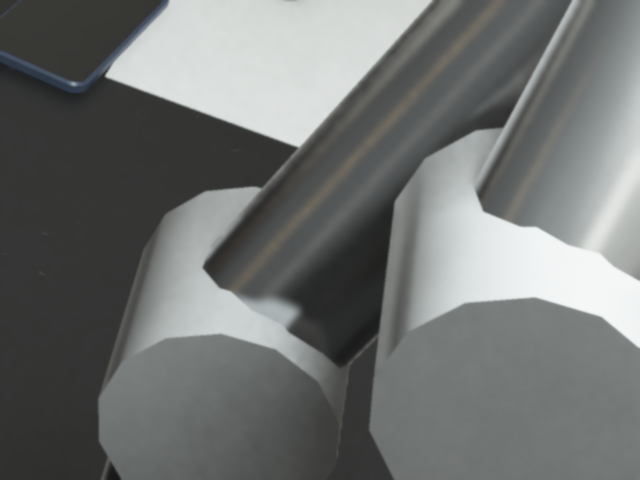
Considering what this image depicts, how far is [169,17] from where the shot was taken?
128.7 centimetres

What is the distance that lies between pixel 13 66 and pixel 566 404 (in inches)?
27.03

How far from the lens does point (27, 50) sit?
3.905 feet

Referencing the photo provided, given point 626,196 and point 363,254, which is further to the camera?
point 363,254

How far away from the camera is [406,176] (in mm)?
644

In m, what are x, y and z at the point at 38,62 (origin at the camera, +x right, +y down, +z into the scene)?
(-0.167, -0.105, 1.183)

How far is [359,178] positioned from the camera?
2.139 ft

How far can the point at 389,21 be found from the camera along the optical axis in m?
1.370

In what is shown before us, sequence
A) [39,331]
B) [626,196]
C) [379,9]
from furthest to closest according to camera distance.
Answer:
1. [379,9]
2. [39,331]
3. [626,196]

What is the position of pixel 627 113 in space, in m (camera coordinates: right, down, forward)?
(0.087, -0.036, 0.562)

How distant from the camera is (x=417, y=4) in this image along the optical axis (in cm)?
140.3

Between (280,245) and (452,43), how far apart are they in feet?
0.314

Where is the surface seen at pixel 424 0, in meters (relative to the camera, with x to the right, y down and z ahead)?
(0.074, -0.169, 1.411)

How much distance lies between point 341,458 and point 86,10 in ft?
1.288

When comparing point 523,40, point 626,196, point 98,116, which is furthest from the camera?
point 98,116

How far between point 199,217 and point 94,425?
253 mm

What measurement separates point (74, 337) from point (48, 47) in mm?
258

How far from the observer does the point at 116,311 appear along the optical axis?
3.384ft

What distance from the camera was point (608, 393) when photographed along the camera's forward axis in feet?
1.829

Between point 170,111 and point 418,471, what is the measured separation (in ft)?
2.123

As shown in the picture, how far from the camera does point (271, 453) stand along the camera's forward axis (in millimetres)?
694

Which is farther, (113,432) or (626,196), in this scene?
(113,432)
